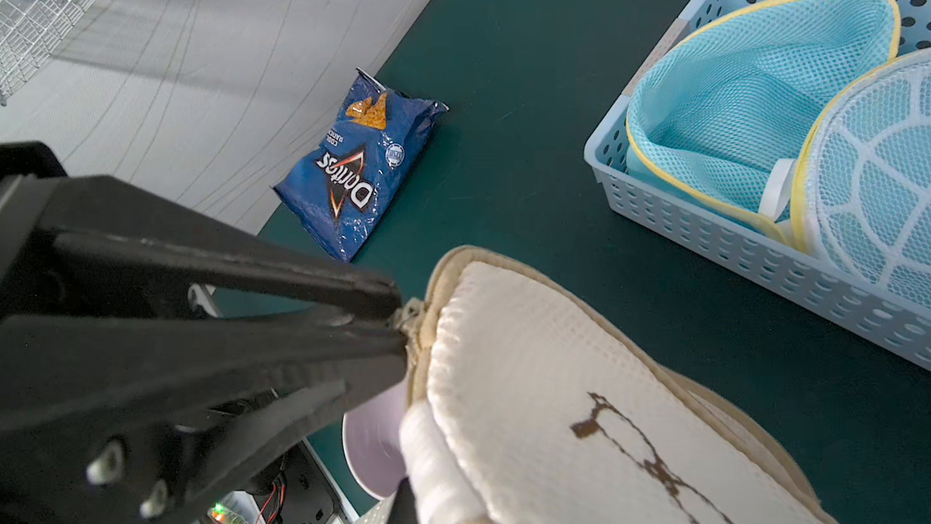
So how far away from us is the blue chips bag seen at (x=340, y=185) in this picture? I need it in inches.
21.9
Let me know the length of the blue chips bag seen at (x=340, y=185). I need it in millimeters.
201
